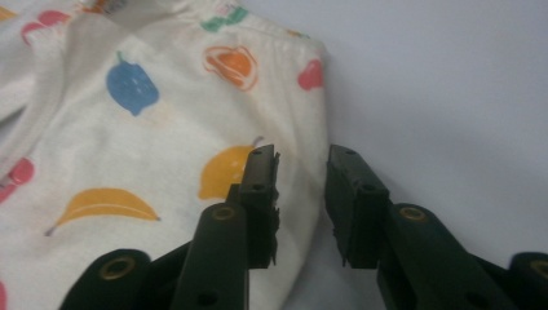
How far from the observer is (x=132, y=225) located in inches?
4.30

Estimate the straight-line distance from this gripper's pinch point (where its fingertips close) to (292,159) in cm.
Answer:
0.6

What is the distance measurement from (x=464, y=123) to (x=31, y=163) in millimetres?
206

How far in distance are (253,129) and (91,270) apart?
85 mm

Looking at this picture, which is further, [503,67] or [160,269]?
[503,67]

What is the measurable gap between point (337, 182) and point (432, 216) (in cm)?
2.8

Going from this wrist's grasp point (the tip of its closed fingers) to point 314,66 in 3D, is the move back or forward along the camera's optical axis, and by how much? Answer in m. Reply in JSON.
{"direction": "forward", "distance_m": 0.026}

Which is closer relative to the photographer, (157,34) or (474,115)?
(474,115)

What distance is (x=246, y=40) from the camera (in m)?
0.16

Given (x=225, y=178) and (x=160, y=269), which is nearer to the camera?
(x=160, y=269)

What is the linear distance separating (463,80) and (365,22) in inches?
2.32

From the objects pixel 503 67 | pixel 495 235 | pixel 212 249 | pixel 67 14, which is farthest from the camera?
pixel 67 14

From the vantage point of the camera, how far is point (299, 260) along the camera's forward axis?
9.6cm

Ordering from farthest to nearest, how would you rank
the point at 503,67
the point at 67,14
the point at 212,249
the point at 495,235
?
the point at 67,14, the point at 503,67, the point at 495,235, the point at 212,249

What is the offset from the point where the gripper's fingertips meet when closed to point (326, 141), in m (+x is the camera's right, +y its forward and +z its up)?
(0.013, 0.005, 0.012)

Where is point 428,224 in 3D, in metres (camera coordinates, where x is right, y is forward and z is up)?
(0.037, 0.066, -0.017)

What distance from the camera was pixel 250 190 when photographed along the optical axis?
3.03 inches

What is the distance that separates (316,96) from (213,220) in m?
0.08

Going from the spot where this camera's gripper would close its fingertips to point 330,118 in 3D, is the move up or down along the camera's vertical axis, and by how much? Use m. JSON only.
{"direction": "up", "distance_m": 0.023}

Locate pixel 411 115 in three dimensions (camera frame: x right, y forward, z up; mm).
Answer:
(65, 132, 18)

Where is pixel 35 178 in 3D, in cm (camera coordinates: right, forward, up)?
(-11.0, 12.9, -1.1)

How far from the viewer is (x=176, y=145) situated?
0.13 metres

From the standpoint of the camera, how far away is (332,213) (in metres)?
0.09

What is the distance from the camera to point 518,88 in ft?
0.43

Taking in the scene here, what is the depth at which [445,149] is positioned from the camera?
0.410 ft

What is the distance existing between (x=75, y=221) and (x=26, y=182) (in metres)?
0.04

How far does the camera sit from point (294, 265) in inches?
3.76
